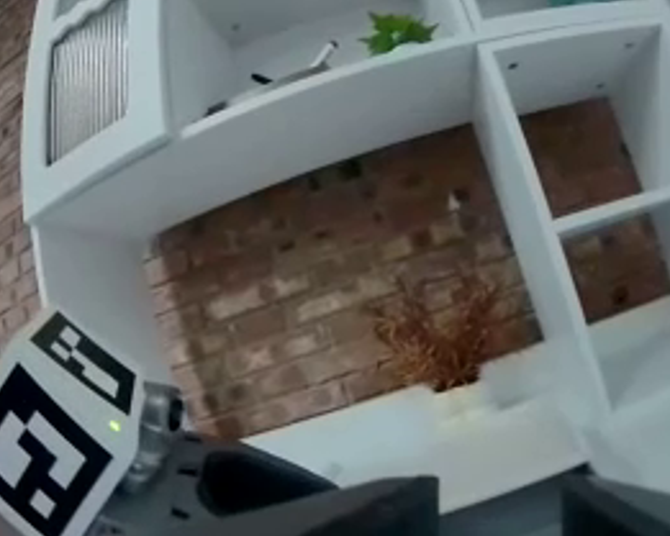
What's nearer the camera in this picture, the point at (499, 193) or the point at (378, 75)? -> the point at (378, 75)
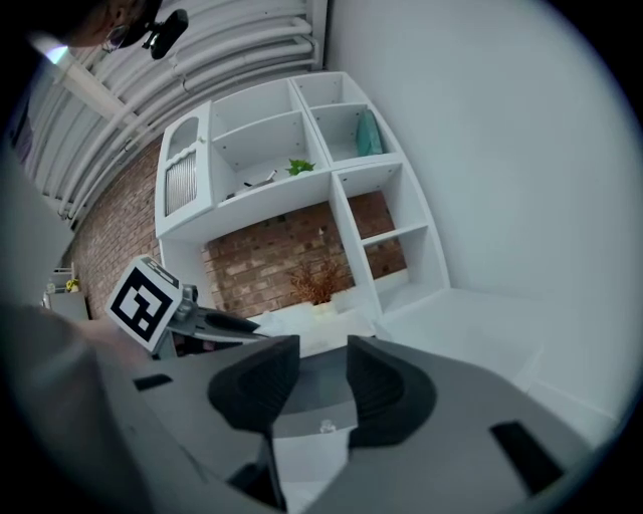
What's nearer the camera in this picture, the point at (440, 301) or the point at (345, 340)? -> the point at (345, 340)
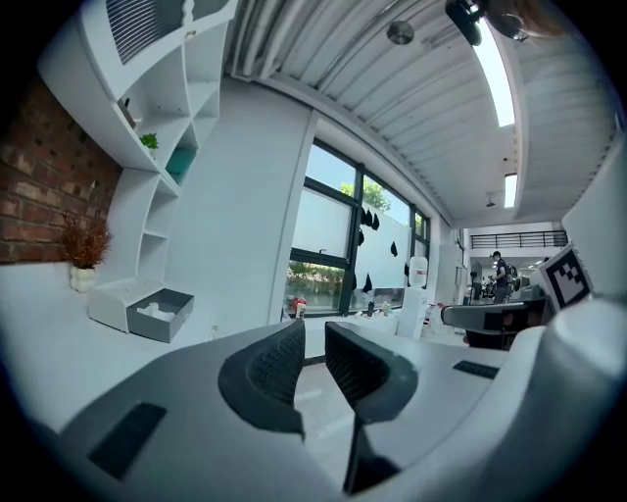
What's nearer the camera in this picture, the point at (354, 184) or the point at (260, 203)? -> the point at (260, 203)
